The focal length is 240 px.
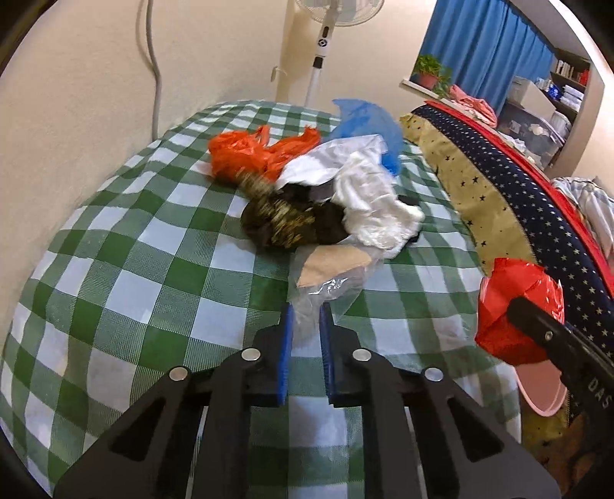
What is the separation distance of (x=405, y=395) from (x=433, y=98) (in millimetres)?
1743

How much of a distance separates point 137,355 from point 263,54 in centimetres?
100.3

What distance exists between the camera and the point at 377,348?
5.71 inches

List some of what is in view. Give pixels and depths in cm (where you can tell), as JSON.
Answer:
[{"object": "blue bag", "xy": [367, 119], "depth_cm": 18.4}, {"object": "dark speckled wrapper", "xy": [283, 223], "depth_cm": 15.8}, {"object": "red bag", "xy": [514, 292]}, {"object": "clear plastic bag", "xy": [334, 276]}, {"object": "orange bag", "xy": [246, 154], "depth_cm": 20.4}, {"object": "green check tablecloth", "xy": [134, 269], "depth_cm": 12.9}]

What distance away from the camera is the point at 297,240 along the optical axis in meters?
0.162

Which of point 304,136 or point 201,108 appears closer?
point 304,136

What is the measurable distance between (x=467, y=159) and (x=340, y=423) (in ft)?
2.391

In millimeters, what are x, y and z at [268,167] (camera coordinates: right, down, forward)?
(-36, -78, 212)

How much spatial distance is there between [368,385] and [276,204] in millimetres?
127

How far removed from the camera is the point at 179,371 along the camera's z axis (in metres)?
0.063

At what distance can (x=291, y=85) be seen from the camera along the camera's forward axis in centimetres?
120.3

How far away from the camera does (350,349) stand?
0.274ft

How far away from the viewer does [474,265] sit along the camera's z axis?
225 millimetres

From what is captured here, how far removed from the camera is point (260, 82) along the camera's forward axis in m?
0.797

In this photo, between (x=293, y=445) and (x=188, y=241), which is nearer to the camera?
(x=293, y=445)

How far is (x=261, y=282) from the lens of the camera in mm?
161

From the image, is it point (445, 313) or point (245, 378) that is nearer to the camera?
point (245, 378)

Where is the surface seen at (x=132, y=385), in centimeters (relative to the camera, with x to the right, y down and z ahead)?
(-9.4, 7.3, 8.6)
